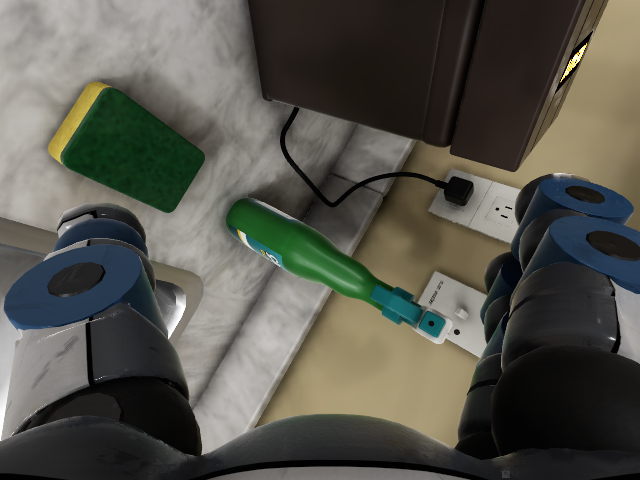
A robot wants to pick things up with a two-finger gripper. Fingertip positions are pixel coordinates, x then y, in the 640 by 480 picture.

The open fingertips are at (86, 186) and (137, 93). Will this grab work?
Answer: Yes

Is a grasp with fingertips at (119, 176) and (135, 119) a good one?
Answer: No

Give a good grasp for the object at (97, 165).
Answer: [[102, 196], [159, 107]]

